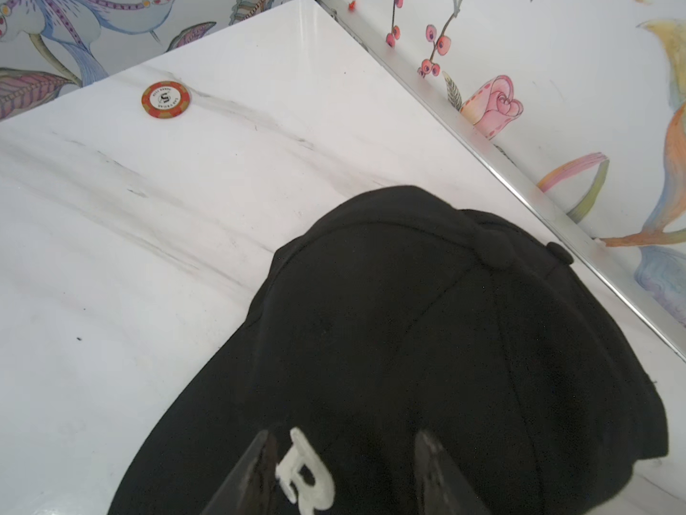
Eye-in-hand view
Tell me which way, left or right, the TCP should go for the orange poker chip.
left
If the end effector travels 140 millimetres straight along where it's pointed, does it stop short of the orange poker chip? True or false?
true
